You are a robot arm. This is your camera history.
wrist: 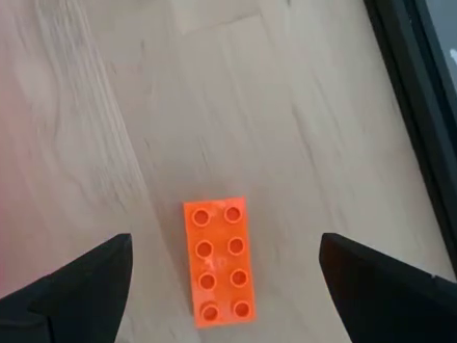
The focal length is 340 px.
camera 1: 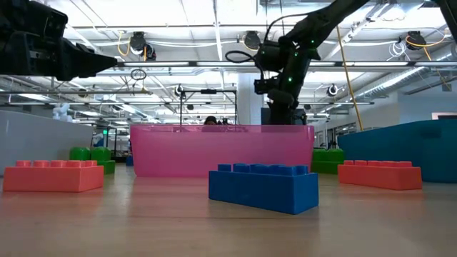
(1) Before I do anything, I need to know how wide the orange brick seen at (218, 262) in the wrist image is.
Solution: 0.029 m
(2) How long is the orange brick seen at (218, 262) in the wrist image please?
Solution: 0.060 m
